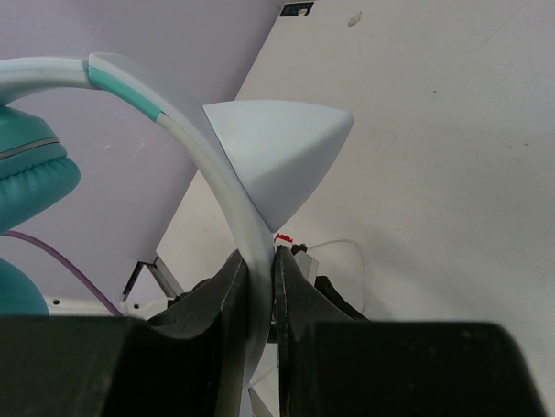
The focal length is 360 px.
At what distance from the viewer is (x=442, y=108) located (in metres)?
0.500

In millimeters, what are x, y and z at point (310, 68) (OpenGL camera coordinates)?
(68, 285, -731)

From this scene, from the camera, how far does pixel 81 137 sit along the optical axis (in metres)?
0.762

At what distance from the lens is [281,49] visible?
82.5 centimetres

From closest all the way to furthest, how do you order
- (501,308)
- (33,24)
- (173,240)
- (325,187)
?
1. (501,308)
2. (325,187)
3. (33,24)
4. (173,240)

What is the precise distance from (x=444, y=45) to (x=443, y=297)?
14.57 inches

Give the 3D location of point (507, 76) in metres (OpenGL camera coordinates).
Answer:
(0.294, 0.169, -0.452)

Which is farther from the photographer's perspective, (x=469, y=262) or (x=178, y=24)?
(x=178, y=24)

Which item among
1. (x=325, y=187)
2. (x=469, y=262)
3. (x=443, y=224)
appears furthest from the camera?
(x=325, y=187)

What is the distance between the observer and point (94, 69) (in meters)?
0.095

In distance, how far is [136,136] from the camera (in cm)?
82.7

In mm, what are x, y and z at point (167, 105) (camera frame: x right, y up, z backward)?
(-31, 28, -100)

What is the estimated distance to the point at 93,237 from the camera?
855mm

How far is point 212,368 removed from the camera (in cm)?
6.2

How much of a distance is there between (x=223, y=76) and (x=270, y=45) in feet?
0.454

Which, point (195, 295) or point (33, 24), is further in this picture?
point (33, 24)

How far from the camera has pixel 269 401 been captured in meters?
0.537

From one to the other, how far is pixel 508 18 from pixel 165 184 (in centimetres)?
76.2

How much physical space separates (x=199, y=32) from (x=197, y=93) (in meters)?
0.134

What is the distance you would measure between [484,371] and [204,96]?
0.923m

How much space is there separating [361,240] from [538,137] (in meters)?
0.249

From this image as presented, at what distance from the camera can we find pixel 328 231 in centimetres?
56.9

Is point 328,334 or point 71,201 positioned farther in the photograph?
point 71,201
